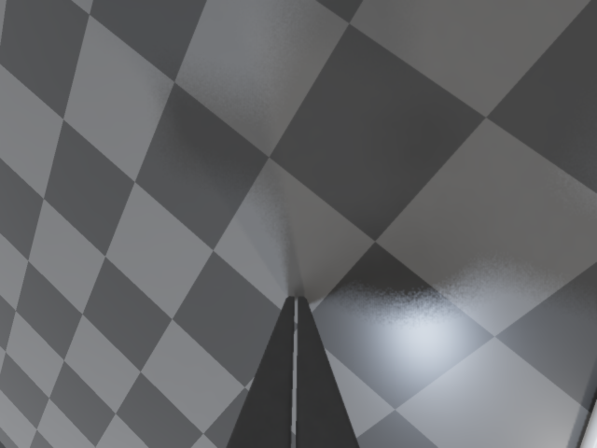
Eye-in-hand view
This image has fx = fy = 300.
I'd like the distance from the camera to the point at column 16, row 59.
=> Somewhere near 5.4 inches.
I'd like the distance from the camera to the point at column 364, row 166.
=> Somewhere near 3.7 inches.
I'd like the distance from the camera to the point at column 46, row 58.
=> Somewhere near 5.1 inches.
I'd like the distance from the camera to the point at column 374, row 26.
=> Somewhere near 3.3 inches.
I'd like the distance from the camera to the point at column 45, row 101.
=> Somewhere near 5.4 inches.
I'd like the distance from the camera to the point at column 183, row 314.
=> Somewhere near 5.5 inches.
